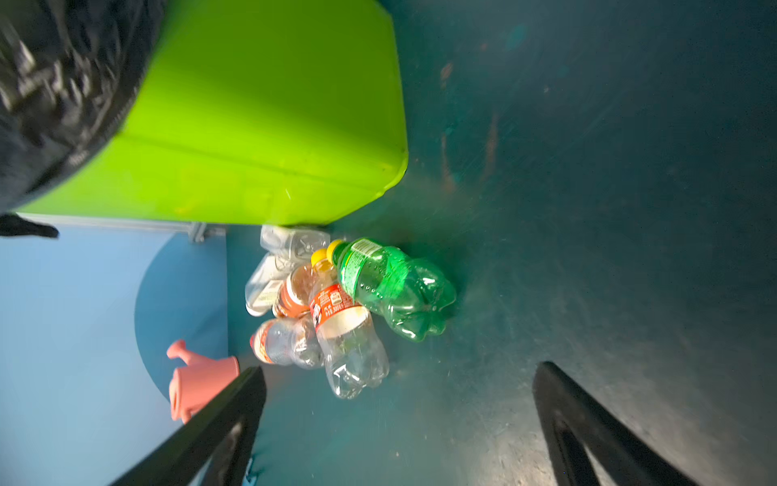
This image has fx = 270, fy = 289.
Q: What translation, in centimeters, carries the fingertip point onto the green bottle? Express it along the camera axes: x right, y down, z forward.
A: (1.0, -0.3, 12.1)
